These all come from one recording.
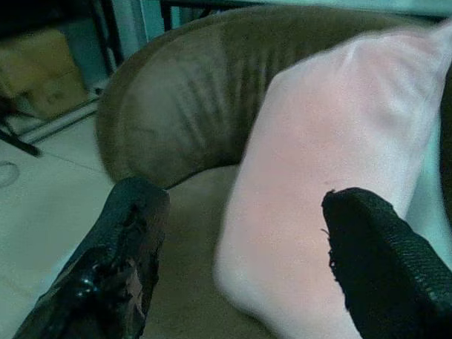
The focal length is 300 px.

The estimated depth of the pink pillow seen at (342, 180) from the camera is 31.5 cm.
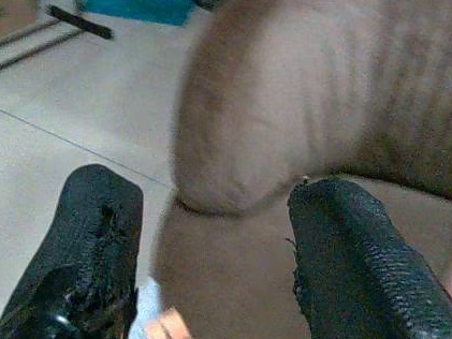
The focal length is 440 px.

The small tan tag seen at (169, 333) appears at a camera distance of 52.5 cm.
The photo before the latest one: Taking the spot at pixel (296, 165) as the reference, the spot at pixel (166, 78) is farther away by 29.7 cm.
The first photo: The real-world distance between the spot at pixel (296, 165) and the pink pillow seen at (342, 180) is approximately 5.8 cm.
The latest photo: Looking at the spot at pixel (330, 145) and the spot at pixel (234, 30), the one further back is the spot at pixel (330, 145).
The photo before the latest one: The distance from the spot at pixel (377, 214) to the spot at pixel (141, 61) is 65.0 cm.
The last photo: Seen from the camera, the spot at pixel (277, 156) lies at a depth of 63.0 cm.
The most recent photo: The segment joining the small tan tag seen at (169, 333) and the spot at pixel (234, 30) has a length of 38.6 cm.
